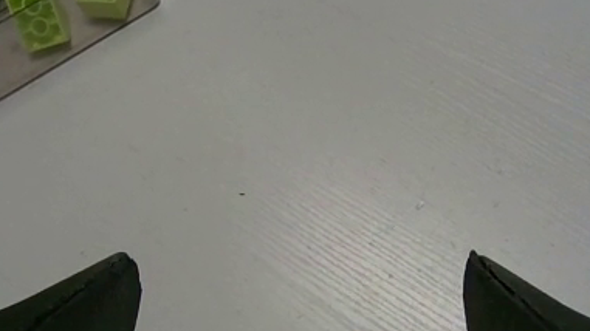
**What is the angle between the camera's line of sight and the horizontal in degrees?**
about 63°

